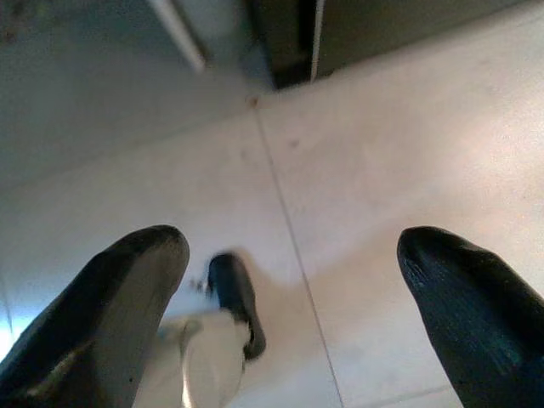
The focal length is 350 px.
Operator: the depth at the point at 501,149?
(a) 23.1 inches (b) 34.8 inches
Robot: (a) 23.1 inches
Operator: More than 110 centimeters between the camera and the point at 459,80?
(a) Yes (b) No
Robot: (b) No
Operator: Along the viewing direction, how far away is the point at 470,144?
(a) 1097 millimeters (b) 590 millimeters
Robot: (b) 590 millimeters
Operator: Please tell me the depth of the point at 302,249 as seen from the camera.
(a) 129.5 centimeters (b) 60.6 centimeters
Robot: (b) 60.6 centimeters
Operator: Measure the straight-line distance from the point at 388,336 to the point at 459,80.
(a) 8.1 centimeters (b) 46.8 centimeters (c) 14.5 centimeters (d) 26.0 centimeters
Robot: (b) 46.8 centimeters
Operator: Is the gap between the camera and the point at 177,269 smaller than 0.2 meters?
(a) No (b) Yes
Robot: (b) Yes
